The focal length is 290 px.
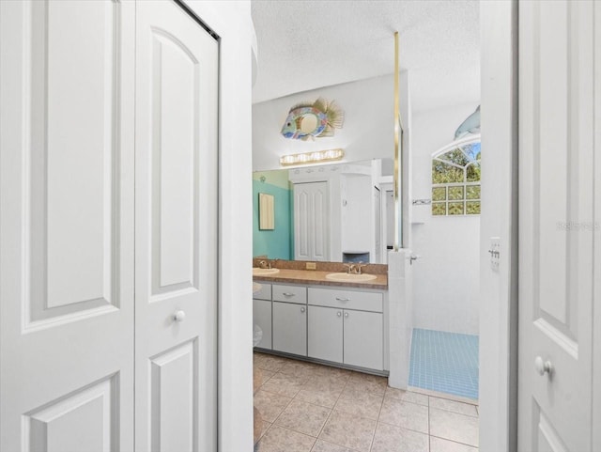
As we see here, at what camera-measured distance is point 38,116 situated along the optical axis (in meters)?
0.58

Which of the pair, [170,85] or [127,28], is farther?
[170,85]

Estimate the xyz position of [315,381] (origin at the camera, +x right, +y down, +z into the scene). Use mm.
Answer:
(120, 1280, 2385)

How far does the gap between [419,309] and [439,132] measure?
7.15 ft

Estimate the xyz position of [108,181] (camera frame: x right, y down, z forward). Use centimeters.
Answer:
(-47, -11, 71)

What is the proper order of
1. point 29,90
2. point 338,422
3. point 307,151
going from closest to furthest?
point 29,90, point 338,422, point 307,151

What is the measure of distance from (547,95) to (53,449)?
1.32m

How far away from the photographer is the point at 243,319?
3.97 feet

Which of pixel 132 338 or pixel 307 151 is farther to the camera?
pixel 307 151

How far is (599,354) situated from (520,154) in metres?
0.55

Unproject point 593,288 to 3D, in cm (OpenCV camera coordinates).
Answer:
(49, 10, 49)

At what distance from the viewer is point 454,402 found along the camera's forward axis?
6.83 ft

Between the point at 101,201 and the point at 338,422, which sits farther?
the point at 338,422

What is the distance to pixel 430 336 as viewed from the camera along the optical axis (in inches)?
132

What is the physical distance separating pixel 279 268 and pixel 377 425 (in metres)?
1.76

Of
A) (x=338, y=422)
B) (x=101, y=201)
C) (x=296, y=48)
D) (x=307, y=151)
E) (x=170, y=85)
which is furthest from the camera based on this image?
(x=307, y=151)

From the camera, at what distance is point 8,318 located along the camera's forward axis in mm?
532

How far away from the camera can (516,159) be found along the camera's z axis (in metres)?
0.84

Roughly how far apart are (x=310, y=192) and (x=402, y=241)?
105cm

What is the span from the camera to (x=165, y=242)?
0.87 meters

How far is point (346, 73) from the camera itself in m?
2.80

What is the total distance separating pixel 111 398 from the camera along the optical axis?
72cm

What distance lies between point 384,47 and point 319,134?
3.26ft
